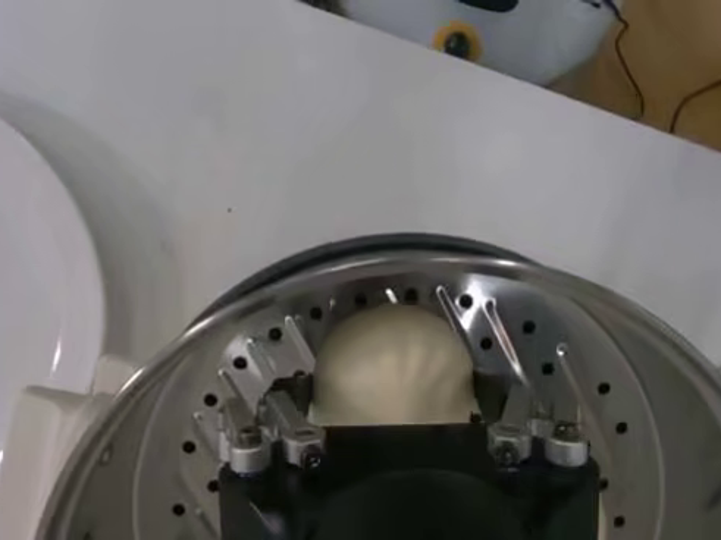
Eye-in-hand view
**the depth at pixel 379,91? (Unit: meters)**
around 0.365 metres

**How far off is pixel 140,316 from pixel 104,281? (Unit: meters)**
around 0.038 metres

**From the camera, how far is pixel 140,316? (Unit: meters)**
around 0.389 metres

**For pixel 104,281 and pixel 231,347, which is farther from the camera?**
pixel 104,281

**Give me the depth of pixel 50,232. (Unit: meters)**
around 0.362 metres

